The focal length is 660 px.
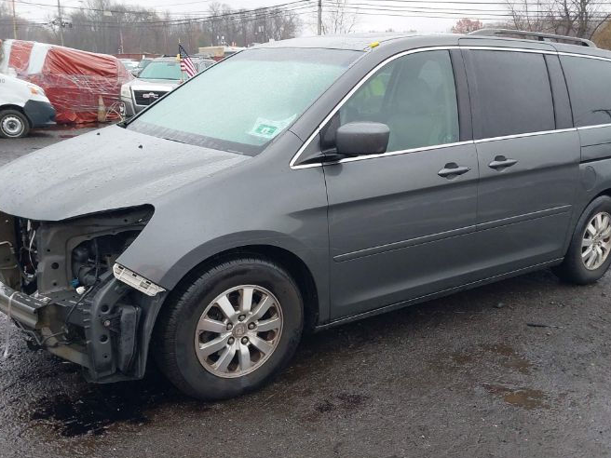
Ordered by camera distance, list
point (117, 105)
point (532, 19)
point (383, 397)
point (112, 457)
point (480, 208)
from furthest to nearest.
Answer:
point (532, 19)
point (117, 105)
point (480, 208)
point (383, 397)
point (112, 457)

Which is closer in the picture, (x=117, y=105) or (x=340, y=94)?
(x=340, y=94)

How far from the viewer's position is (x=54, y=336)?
123 inches

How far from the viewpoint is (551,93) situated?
477 cm

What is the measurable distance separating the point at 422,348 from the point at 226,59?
98.4 inches

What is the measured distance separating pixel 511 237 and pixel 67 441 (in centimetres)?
306

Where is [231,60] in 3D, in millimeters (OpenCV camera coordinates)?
(-533, -1220, 4813)

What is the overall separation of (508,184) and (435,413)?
5.68 feet

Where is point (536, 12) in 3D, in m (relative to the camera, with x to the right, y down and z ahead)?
(18.23, -17.04, 51.84)

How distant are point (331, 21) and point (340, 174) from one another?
59.5 metres

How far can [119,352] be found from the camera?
311cm

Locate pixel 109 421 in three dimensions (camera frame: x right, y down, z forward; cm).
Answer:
(-96, 94, 324)

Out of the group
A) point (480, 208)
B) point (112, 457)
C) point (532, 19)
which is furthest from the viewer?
point (532, 19)

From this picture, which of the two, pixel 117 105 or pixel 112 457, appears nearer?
pixel 112 457

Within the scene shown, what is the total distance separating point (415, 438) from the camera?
3.16 m

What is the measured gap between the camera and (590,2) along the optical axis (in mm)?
48595

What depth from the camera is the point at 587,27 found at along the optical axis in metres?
48.9

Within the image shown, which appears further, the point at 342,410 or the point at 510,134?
the point at 510,134

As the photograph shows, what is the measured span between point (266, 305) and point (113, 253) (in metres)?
0.82

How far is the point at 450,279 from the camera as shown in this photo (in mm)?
4261

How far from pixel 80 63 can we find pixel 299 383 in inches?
603

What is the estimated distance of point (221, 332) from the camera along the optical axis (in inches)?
131

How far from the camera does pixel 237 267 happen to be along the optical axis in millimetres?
3279
